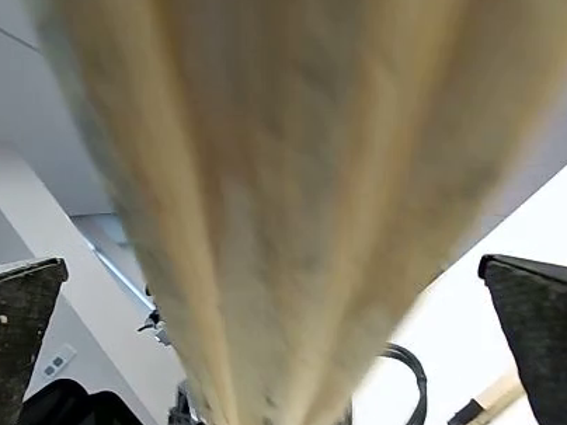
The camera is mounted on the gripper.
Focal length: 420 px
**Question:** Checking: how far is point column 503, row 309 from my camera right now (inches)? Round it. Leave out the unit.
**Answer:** 3

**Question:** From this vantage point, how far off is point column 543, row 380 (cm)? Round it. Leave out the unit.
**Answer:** 7

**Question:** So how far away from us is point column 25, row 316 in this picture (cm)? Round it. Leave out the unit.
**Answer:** 8

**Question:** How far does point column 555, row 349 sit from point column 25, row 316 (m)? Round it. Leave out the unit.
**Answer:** 0.09

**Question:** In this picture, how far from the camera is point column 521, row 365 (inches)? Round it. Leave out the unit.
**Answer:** 3

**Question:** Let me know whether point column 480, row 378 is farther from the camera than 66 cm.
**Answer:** no

